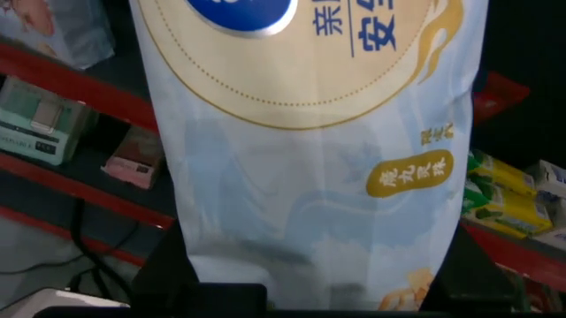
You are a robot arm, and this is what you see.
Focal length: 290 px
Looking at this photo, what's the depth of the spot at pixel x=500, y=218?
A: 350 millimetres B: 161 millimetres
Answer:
A: 350 millimetres
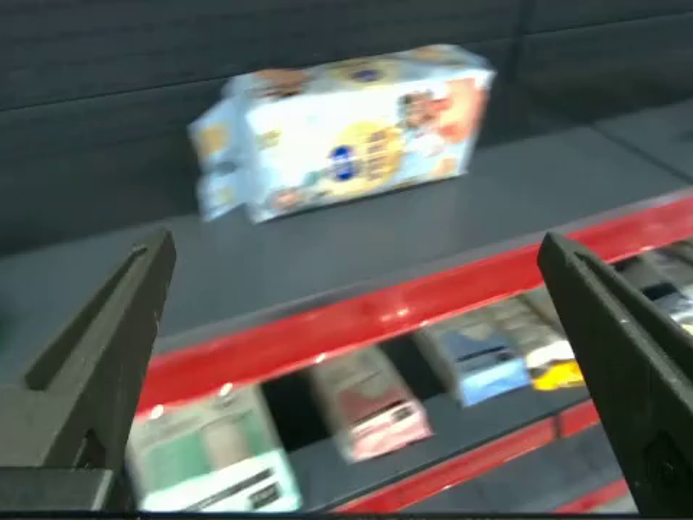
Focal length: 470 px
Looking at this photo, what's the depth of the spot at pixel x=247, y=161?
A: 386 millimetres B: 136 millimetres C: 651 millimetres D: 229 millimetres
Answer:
A: 386 millimetres
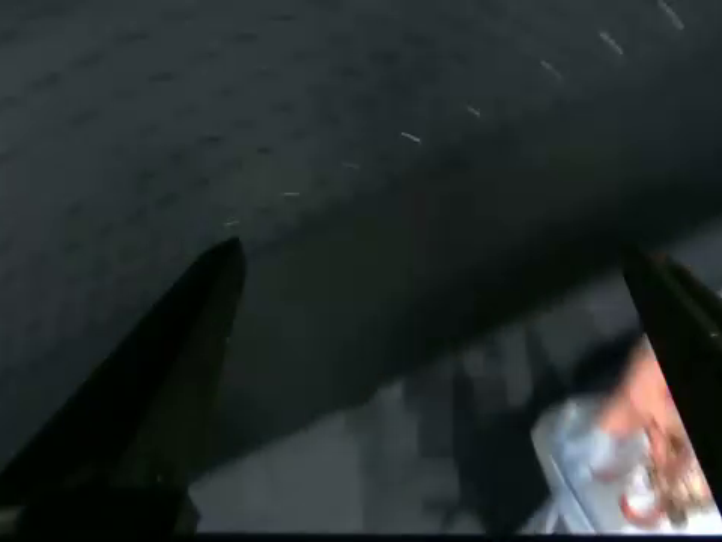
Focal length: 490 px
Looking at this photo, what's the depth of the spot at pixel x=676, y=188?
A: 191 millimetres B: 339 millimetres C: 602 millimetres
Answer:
B: 339 millimetres
